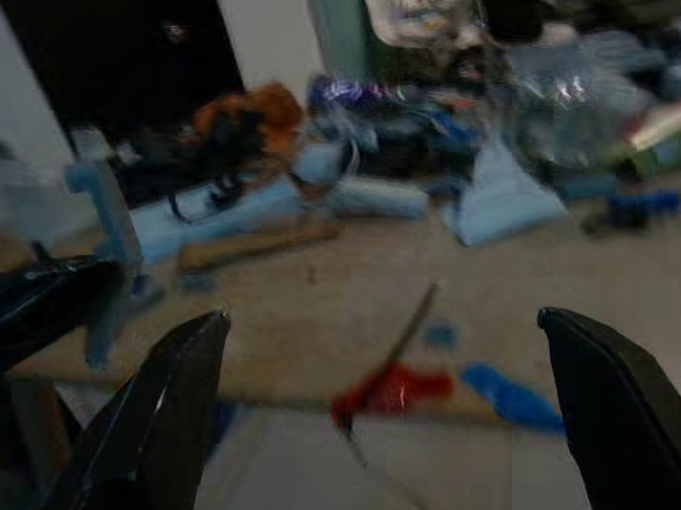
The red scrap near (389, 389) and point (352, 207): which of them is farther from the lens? point (352, 207)
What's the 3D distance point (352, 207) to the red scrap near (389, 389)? ~24.0 cm
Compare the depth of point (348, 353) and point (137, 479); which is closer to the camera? point (137, 479)
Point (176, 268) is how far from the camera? ~48.6 cm
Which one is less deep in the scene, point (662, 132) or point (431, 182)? point (662, 132)
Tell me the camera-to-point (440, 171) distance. ~51.0 cm
